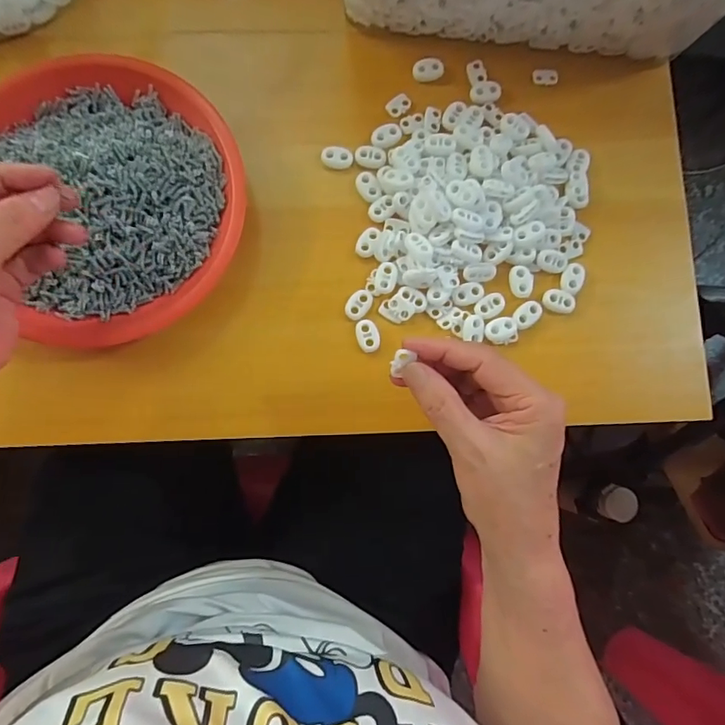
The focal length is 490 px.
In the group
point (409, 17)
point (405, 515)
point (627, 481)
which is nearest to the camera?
point (409, 17)

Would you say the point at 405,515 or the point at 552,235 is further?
the point at 405,515

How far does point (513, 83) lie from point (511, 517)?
314 mm

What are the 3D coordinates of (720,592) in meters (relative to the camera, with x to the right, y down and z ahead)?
(0.671, 0.431, 0.917)

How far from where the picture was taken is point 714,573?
91.6 centimetres

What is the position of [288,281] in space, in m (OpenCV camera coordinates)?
(-0.052, -0.057, 0.341)

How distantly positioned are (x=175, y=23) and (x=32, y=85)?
0.115m

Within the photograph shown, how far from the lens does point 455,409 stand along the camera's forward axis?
0.249m

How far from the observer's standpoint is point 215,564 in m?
0.430

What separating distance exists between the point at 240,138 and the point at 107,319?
0.161m

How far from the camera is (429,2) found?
33.7 cm

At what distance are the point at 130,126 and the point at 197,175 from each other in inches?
2.21

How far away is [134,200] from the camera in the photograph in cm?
31.2

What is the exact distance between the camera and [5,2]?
34.0 cm

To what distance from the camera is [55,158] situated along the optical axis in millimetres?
303

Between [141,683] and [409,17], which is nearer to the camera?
[141,683]

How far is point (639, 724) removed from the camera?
2.924 ft

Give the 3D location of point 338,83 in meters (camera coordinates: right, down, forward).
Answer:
(-0.018, -0.211, 0.370)

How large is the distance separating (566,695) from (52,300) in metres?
0.393

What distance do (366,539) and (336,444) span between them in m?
0.105

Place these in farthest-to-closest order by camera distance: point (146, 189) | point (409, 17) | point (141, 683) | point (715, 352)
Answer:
point (715, 352), point (409, 17), point (146, 189), point (141, 683)

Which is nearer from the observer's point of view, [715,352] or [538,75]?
[538,75]

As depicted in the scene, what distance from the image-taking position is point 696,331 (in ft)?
1.149
